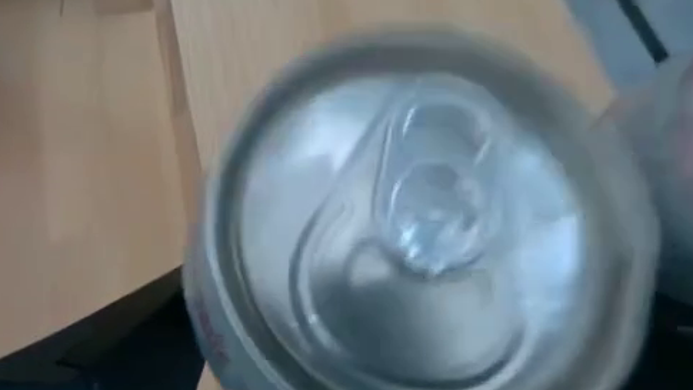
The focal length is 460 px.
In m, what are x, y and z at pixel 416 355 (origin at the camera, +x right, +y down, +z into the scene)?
(0.010, 0.024, 0.069)

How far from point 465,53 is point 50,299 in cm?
31.1

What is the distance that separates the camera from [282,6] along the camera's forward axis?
21.9 cm

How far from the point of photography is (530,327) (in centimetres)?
7.2

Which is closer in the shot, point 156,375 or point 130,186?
point 156,375

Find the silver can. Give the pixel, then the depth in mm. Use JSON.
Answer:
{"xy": [427, 235], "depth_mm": 73}

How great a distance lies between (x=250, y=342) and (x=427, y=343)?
0.03 metres

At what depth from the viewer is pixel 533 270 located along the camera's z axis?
2.92 inches

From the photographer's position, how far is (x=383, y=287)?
7.2 cm

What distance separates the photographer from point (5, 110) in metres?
0.34

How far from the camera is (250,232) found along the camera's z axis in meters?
0.07

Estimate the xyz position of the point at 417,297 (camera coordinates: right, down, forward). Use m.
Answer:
(0.011, 0.016, 0.072)

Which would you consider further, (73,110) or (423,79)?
(73,110)

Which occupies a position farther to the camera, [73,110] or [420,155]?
[73,110]

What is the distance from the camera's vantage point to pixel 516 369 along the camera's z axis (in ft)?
0.23

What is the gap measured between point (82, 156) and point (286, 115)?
1.020 feet

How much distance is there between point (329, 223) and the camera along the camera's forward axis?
0.07 metres

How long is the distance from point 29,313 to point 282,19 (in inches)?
9.54
